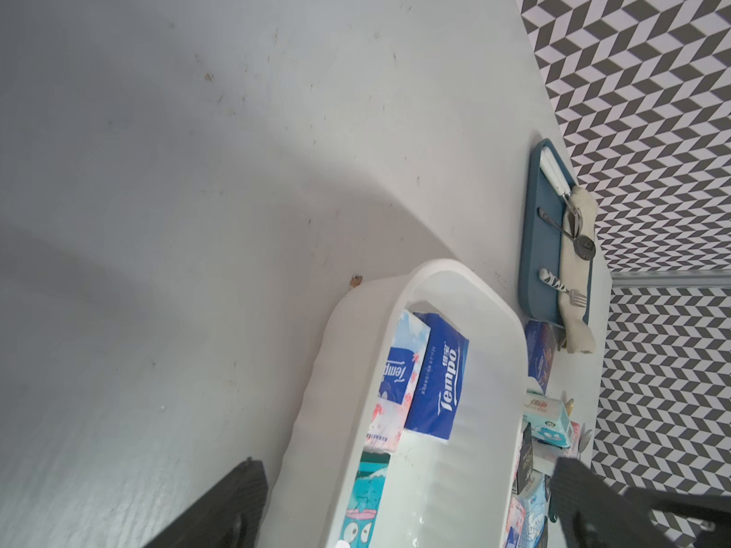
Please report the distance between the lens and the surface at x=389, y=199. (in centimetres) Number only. 21.5
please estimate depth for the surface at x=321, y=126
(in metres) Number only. 0.178
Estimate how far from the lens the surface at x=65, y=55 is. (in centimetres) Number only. 11.4
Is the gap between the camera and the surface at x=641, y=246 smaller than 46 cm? No.
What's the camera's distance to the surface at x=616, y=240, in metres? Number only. 0.678
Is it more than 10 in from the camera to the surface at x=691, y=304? Yes.
